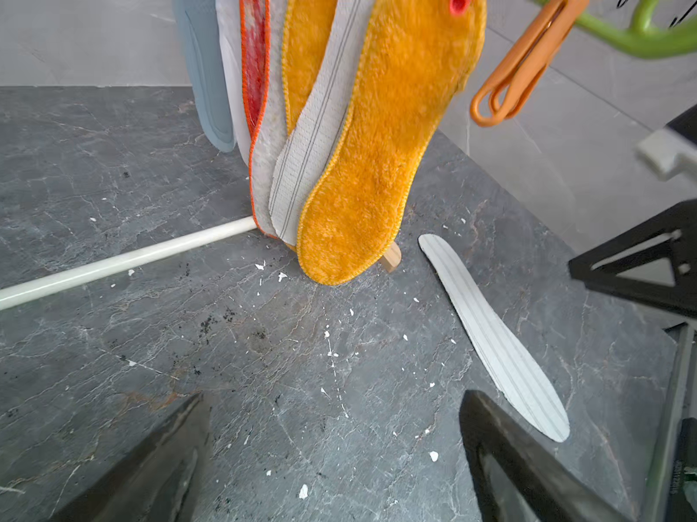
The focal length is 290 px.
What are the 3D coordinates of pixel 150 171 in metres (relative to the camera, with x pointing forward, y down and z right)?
(0.319, -0.095, -0.226)

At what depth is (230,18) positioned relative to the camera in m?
0.239

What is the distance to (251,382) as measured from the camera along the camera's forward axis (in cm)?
23.4

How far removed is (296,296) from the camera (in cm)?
29.2

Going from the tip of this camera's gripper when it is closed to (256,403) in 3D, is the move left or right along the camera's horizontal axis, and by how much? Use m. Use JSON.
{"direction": "left", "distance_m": 0.068}

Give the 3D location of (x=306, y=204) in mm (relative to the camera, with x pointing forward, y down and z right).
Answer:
(233, -43, -34)

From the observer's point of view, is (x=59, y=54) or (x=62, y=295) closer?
(x=62, y=295)

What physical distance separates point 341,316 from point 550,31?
242 millimetres

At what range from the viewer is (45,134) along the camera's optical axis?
300 mm

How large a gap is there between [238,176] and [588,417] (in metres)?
0.472

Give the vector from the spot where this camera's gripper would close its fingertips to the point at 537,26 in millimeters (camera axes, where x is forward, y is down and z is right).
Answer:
(23, -137, 81)

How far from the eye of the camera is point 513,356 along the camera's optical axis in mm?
339

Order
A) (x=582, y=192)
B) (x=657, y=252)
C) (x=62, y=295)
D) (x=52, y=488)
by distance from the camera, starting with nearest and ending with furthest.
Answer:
(x=52, y=488), (x=657, y=252), (x=62, y=295), (x=582, y=192)

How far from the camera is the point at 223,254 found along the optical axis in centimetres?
29.1

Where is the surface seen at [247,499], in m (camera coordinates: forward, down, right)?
(0.194, 0.146, -0.066)

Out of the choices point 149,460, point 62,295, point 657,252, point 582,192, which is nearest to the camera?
point 149,460

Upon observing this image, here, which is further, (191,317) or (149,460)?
(191,317)

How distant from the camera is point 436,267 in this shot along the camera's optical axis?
37.8 cm

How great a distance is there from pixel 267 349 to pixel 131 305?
0.383 ft

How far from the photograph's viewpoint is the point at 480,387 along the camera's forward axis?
0.302 meters

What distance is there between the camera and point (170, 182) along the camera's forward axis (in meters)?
0.322

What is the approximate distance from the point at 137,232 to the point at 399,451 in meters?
0.300

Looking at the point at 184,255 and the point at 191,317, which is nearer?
the point at 191,317

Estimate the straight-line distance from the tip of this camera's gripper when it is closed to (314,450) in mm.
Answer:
153

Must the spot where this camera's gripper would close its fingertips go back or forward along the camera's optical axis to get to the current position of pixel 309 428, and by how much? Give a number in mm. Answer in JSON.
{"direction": "forward", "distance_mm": 132}

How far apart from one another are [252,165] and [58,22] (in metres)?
0.327

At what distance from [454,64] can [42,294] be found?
307mm
